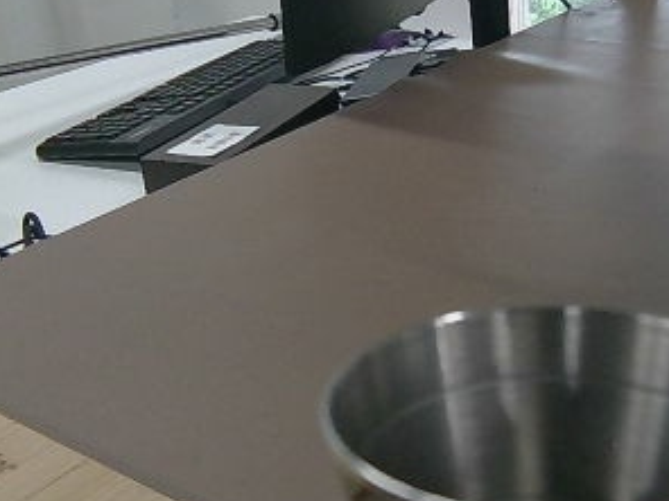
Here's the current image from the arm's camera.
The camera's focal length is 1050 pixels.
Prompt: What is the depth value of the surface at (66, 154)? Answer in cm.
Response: roughly 113.8 centimetres

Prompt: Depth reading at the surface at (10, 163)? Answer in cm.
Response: roughly 115.7 centimetres

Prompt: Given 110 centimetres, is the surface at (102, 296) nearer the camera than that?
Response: yes

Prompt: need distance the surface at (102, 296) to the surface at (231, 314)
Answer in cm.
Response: roughly 8.5 centimetres

